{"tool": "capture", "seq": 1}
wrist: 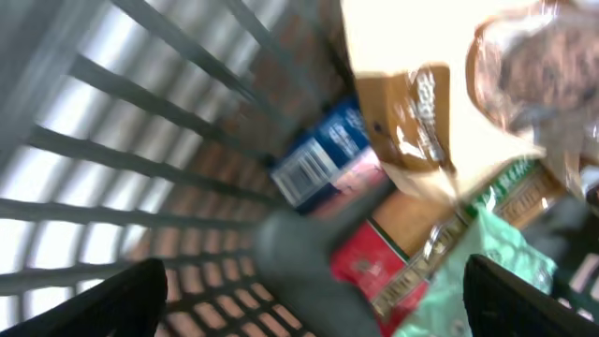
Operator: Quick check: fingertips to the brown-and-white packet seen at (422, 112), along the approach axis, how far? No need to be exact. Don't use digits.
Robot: one hundred ten millimetres
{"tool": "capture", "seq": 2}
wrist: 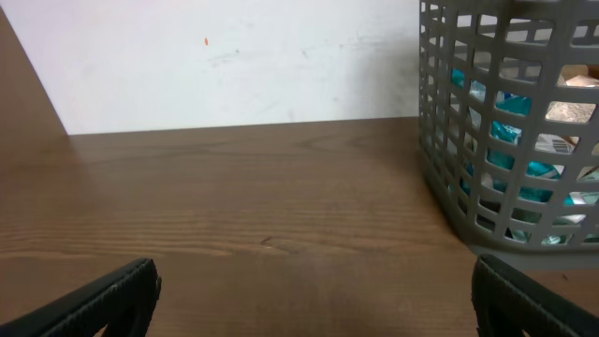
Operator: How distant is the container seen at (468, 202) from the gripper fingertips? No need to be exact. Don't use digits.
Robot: two hundred forty-one millimetres
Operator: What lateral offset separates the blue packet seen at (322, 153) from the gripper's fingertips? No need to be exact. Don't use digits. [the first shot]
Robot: seventeen millimetres right
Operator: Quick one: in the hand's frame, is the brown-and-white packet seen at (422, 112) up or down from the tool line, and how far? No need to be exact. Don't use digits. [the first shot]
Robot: twenty-two millimetres up
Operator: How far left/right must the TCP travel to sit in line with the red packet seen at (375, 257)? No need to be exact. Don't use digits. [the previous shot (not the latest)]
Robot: fifty-nine millimetres right
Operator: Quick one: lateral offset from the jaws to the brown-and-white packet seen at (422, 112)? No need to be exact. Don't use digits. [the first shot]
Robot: seventy-four millimetres right
